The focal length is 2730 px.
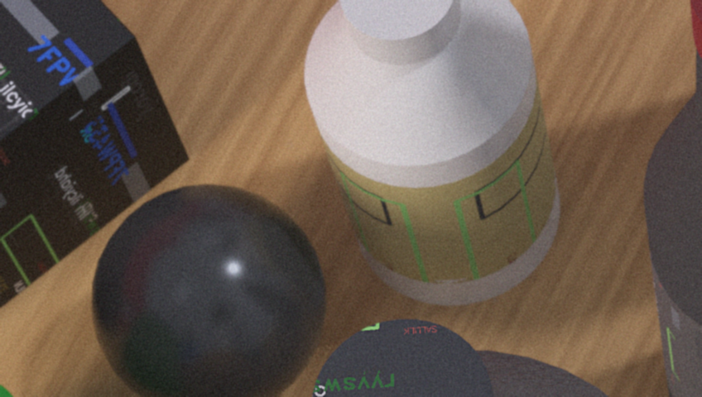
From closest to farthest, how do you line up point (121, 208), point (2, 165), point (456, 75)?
1. point (456, 75)
2. point (2, 165)
3. point (121, 208)

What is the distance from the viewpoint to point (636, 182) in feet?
2.652

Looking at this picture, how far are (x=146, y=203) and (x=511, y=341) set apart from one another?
11.4 centimetres

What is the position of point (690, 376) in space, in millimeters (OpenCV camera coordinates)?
(87, 45, 696)

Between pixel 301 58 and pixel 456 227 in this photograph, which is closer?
pixel 456 227

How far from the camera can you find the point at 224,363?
2.447 ft

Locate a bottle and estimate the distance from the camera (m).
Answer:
(436, 142), 0.718 m

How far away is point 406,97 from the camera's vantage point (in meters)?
0.712

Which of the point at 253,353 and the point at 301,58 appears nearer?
the point at 253,353

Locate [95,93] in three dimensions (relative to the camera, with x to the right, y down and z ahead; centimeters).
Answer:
(-7.2, -3.0, 77.6)

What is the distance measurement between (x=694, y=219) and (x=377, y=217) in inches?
5.92

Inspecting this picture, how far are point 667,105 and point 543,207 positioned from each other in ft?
0.205

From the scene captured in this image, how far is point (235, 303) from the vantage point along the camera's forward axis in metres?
0.743

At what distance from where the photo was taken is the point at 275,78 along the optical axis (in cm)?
84.4

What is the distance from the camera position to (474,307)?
798mm

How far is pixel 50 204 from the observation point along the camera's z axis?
0.800 metres

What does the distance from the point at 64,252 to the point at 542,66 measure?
0.510 ft

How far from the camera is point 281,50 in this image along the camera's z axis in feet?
2.782
